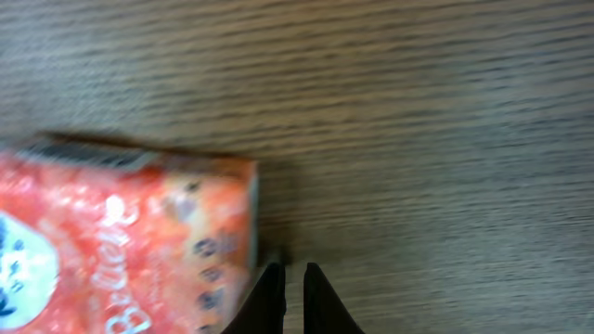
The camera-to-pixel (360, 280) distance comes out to 0.107 metres.
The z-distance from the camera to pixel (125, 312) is 0.085 metres.
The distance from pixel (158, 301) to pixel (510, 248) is 0.118 metres.
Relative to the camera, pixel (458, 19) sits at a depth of 0.087 metres.
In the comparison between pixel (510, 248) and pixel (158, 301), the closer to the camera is pixel (158, 301).
